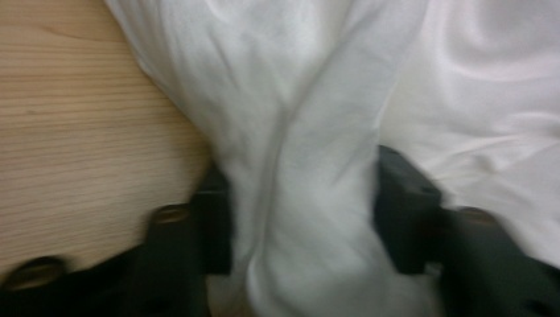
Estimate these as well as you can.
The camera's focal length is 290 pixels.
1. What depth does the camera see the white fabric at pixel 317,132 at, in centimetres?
9.1 centimetres
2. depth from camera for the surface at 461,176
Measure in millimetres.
139 millimetres
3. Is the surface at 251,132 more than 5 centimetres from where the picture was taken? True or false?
true
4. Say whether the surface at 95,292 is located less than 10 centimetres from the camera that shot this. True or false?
true
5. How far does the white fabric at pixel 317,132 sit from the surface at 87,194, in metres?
0.080 metres
